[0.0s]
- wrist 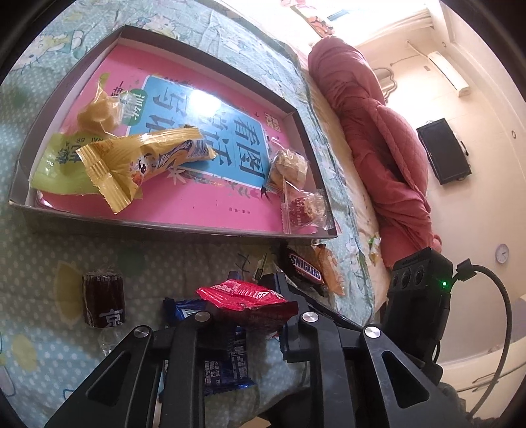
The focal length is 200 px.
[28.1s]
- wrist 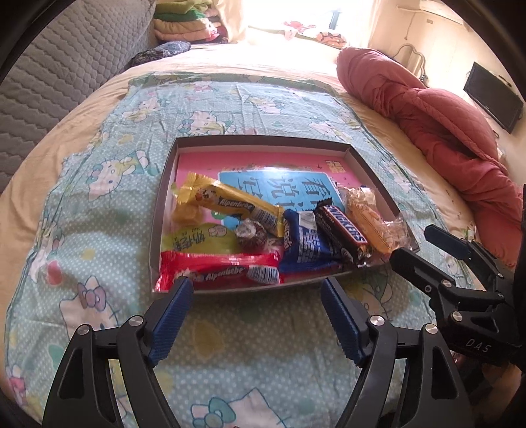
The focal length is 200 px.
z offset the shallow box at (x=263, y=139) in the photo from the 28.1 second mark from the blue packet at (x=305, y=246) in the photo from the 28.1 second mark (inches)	4.5
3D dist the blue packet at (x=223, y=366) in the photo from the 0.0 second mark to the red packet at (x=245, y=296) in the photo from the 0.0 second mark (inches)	2.7
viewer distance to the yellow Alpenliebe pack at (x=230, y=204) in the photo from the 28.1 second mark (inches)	7.8
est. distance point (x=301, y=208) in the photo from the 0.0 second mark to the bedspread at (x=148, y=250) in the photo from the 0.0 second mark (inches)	6.0
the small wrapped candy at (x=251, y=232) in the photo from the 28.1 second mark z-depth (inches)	7.1
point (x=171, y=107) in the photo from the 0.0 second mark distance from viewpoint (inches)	6.2
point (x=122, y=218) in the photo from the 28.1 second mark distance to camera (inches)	8.0
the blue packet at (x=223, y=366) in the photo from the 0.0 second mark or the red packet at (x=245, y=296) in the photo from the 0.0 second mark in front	red packet
